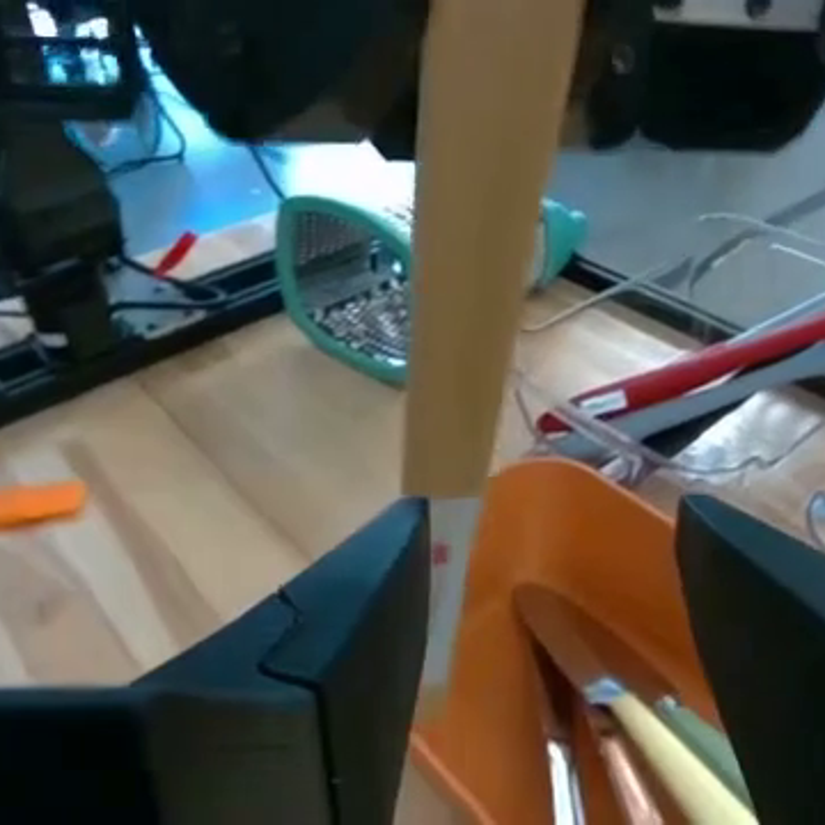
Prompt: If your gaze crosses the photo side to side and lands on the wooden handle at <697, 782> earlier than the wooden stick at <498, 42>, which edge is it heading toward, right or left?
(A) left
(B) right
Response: A

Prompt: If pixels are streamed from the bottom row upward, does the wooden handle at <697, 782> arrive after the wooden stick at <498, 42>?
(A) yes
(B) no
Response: B

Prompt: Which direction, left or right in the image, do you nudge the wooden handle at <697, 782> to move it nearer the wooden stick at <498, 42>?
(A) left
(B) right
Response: A

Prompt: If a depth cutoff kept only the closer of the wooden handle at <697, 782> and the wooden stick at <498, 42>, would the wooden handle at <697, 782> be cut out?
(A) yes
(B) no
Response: A

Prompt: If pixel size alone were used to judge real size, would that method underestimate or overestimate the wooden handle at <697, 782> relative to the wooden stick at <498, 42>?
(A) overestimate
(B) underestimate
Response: B

